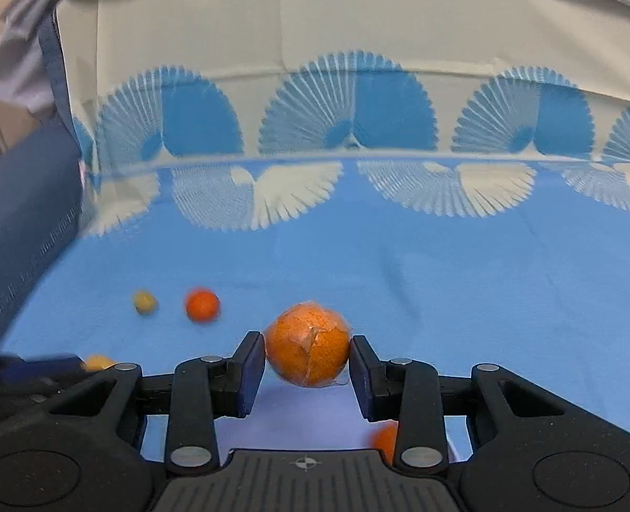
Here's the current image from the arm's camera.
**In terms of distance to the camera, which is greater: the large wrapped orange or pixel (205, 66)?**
pixel (205, 66)

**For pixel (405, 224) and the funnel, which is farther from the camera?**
There isn't a funnel in this view.

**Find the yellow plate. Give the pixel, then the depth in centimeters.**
I don't see a yellow plate.

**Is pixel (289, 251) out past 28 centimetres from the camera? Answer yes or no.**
yes

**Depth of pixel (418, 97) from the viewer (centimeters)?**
54.6 centimetres

